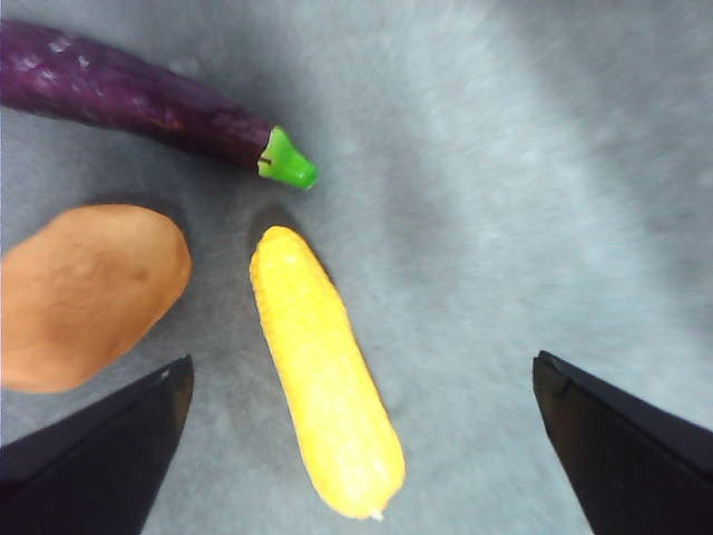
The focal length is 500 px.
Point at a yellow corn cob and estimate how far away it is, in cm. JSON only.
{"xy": [350, 448], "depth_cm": 21.2}
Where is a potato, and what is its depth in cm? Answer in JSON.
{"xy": [87, 283], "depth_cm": 19.4}
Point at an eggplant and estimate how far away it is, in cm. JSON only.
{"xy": [60, 75], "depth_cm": 22.4}
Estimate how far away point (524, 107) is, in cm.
29.7
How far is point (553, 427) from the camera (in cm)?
12.1
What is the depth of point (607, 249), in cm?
29.0
